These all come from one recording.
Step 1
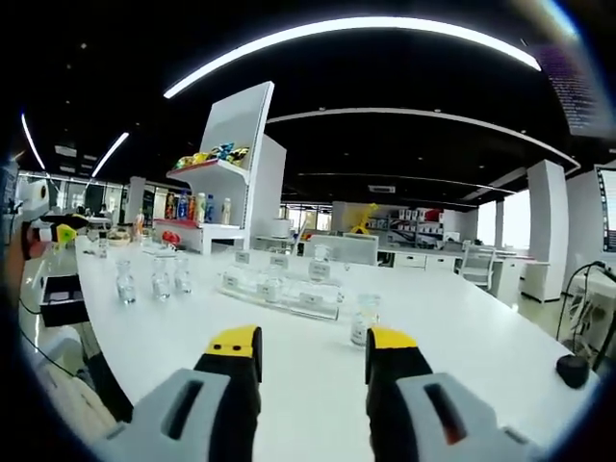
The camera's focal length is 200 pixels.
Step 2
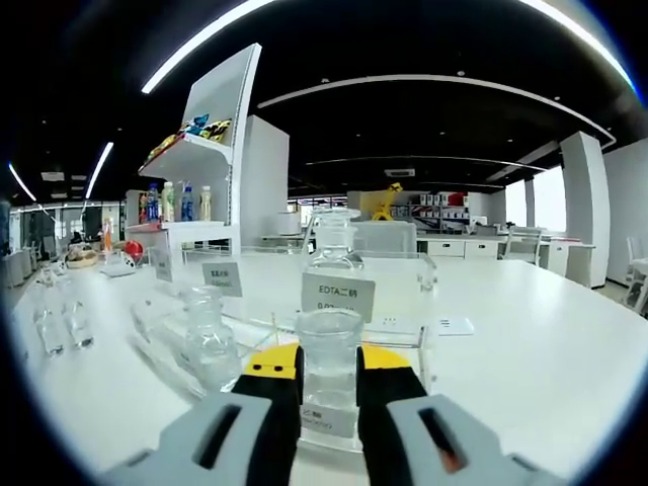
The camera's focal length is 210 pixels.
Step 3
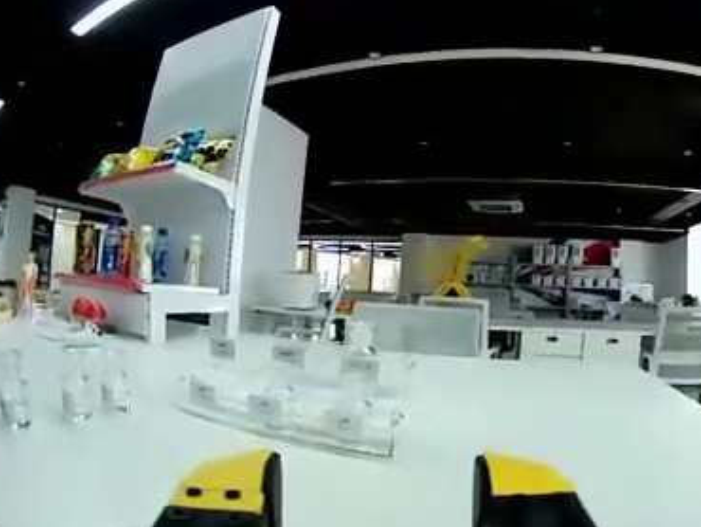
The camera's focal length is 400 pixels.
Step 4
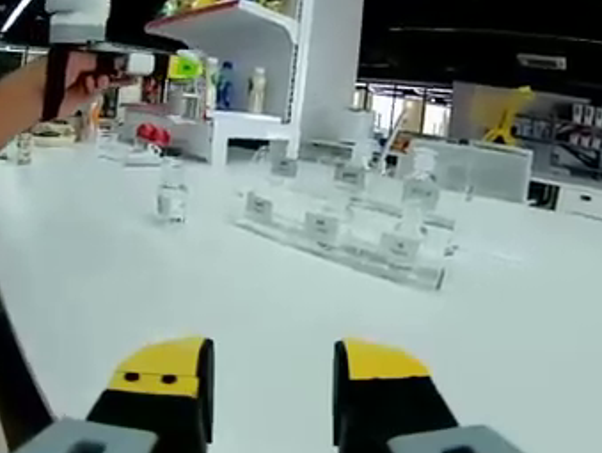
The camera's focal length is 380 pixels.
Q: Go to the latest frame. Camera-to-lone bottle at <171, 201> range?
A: 527 millimetres from the camera.
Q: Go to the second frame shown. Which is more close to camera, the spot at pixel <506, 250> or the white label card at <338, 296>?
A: Looks like the white label card at <338, 296>.
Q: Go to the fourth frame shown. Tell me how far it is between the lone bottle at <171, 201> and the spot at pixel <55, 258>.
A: Roughly 207 millimetres.
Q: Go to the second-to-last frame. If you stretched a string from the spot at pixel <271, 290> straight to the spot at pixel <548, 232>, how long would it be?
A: Roughly 4359 millimetres.
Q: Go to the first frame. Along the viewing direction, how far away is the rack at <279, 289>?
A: About 451 millimetres.
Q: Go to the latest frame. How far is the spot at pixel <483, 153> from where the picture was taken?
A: Estimated at 1155 millimetres.
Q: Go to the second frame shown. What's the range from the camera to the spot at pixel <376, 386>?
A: Around 68 millimetres.
